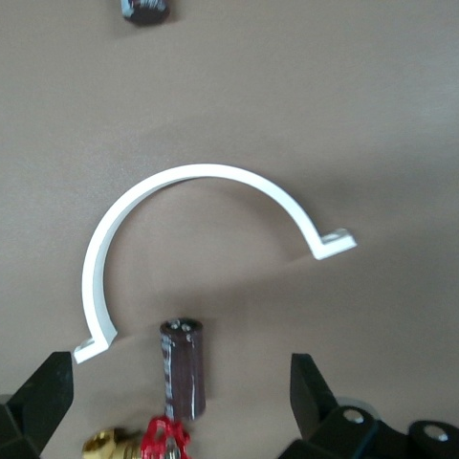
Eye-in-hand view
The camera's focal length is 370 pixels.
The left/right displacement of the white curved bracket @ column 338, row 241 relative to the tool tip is 4 inches to the right.
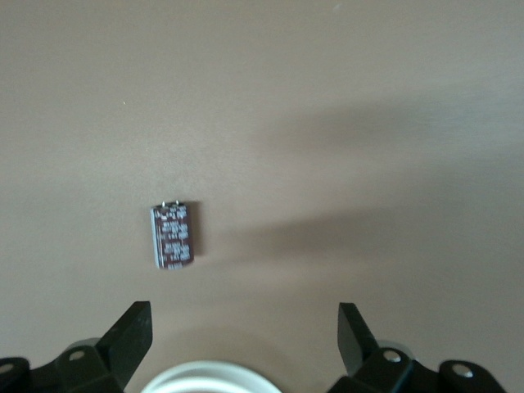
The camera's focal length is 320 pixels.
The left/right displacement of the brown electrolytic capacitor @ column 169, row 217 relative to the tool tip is 2 inches to the left.
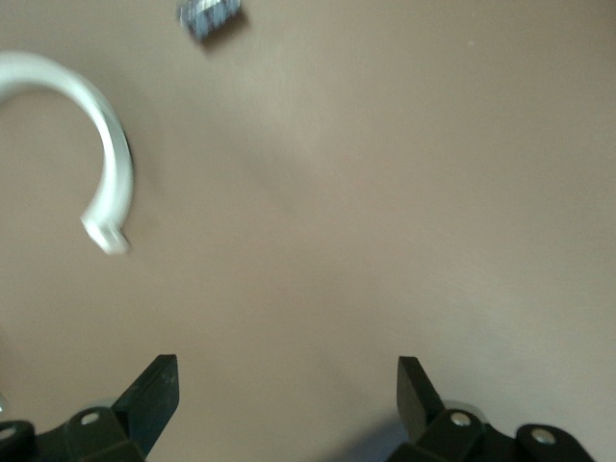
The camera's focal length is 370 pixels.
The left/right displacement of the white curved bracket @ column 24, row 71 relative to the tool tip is 9 inches to the left.
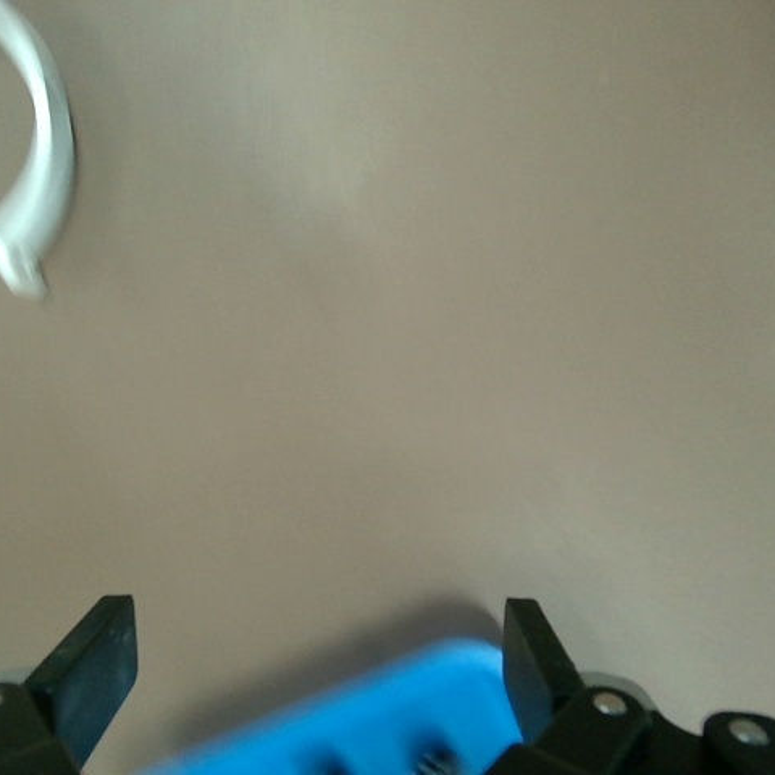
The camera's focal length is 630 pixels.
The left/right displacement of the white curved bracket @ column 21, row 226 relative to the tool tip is 7 inches to the left.
